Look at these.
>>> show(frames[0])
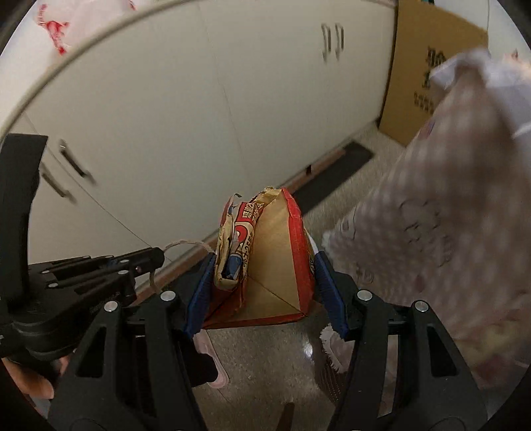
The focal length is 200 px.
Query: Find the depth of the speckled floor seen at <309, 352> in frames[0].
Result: 51.1 centimetres
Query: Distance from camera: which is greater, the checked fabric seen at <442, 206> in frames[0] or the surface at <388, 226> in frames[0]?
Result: the surface at <388, 226> in frames[0]
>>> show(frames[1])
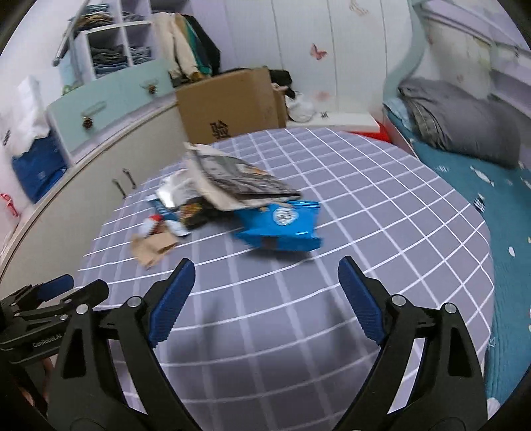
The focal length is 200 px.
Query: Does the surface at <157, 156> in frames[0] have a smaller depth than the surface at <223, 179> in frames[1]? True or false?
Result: false
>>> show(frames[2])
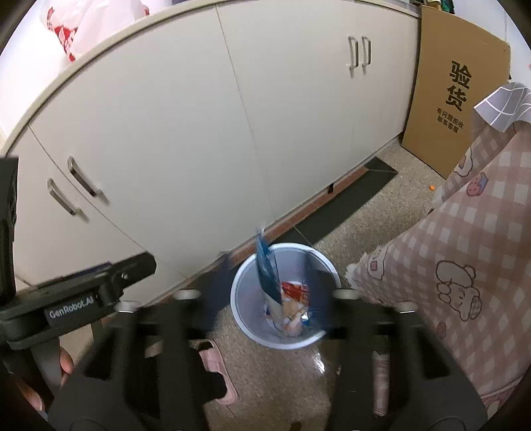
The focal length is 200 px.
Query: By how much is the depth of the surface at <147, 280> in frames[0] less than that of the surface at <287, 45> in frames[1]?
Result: 52.1 centimetres
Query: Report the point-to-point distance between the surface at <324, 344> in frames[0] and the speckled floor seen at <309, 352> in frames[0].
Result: 35.4 centimetres
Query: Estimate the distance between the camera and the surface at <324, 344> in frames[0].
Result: 25.8 centimetres
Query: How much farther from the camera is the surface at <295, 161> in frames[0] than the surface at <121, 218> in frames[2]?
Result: 38.4 centimetres
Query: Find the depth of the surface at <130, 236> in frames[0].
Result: 48.1 centimetres
